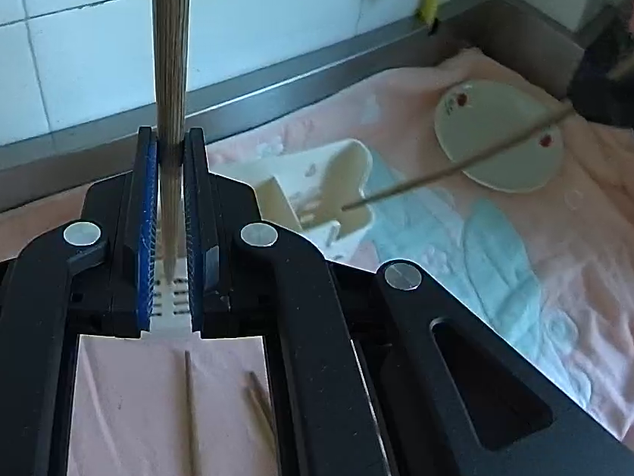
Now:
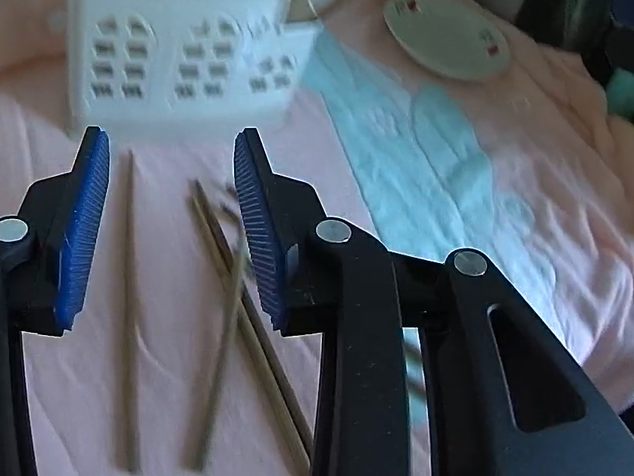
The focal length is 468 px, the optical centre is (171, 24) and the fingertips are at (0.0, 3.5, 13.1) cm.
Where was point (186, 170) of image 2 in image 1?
[242, 360]
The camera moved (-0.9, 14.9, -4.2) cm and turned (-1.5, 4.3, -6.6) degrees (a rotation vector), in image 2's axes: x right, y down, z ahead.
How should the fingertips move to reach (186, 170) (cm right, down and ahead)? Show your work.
Same point in image 1: (242, 360)
Lens distortion: too large to triangulate
Depth by eye ~ 35.0 cm
Right of the camera ~ 1.2 cm
Down from the camera ~ 11.3 cm
From the fingertips = (right, down, depth) - fingertips = (1.2, 11.3, 35.0) - (0.0, 3.5, 13.1) = (1.2, 7.8, 21.9) cm
Would the fingertips close on that exact spot? no
